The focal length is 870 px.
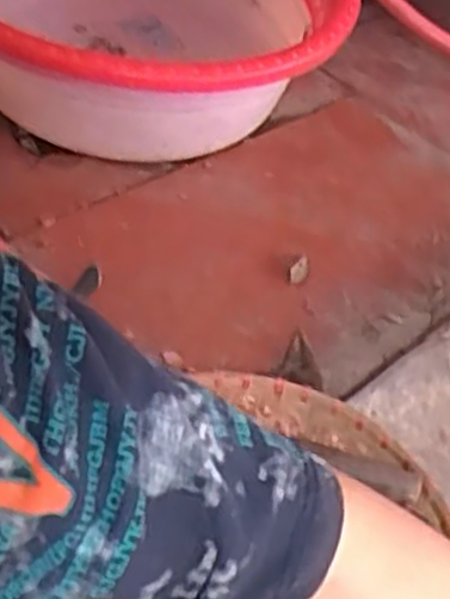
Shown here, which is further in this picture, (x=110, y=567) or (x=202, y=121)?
(x=202, y=121)

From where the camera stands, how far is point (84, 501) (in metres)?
0.225

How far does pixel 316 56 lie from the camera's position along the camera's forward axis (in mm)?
839

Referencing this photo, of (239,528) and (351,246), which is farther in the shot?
(351,246)

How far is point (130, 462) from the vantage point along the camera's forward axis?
0.230 m

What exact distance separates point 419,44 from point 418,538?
1.032 metres

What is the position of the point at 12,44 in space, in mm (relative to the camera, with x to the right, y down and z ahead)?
(-191, -229, 770)

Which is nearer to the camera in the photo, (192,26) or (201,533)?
(201,533)

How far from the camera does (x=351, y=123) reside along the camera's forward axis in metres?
1.068

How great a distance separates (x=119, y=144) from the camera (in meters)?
0.895

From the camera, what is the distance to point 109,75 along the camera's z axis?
2.497 feet

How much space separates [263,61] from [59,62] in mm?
191

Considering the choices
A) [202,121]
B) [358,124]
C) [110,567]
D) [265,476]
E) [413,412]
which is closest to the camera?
[110,567]

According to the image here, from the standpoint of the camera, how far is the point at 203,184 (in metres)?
0.964

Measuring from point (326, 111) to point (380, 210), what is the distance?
18.1 centimetres

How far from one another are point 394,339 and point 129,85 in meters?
0.334

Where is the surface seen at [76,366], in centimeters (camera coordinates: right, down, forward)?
(-4.0, 1.8, 23.1)

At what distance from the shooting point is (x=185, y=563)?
0.248 m

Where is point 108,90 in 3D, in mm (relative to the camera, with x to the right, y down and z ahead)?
(-106, -190, 780)

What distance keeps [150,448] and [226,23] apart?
0.952m

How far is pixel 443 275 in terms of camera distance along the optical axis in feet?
2.890

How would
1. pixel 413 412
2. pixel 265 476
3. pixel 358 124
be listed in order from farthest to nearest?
1. pixel 358 124
2. pixel 413 412
3. pixel 265 476

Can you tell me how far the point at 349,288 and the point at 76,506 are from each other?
2.181 ft
